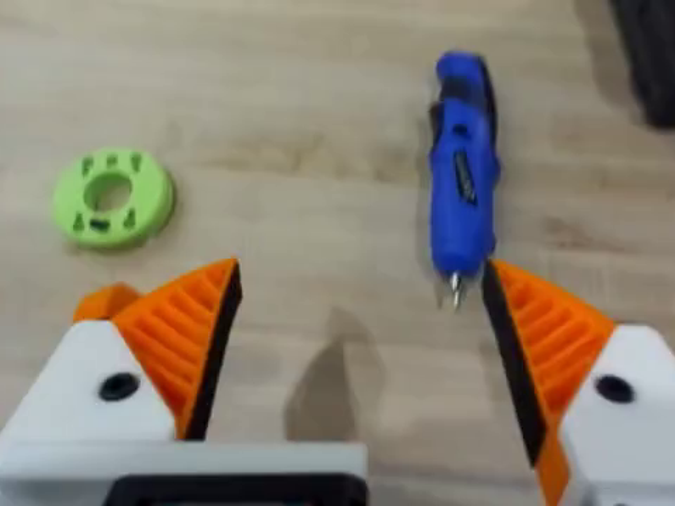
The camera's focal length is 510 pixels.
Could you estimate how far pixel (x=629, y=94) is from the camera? 453 mm
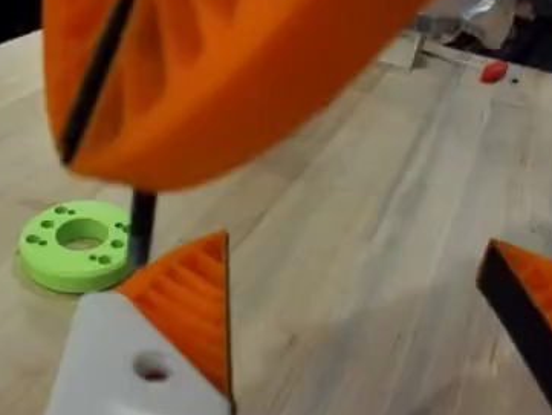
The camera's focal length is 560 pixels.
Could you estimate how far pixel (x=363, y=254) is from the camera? 469 mm
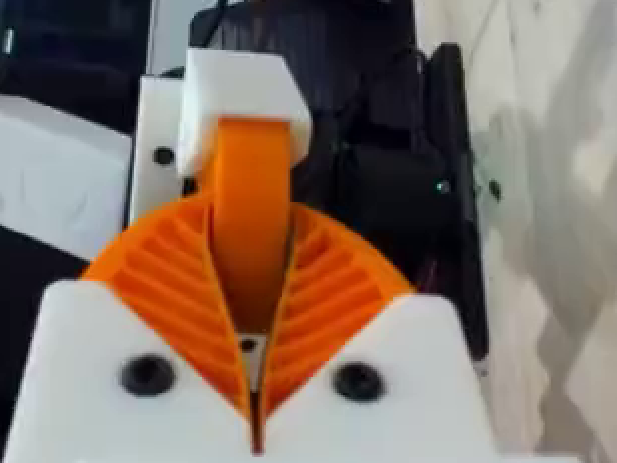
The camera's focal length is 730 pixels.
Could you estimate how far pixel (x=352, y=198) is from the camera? 426 mm
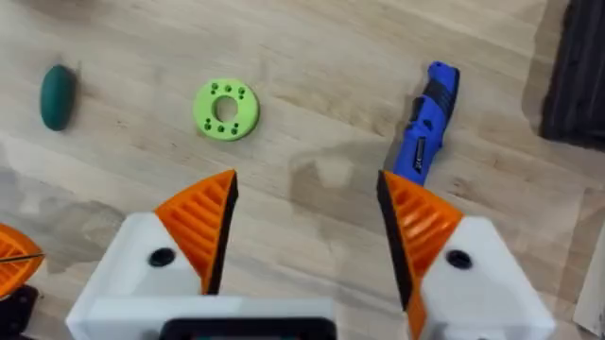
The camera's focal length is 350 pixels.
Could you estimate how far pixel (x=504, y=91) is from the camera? 507 mm
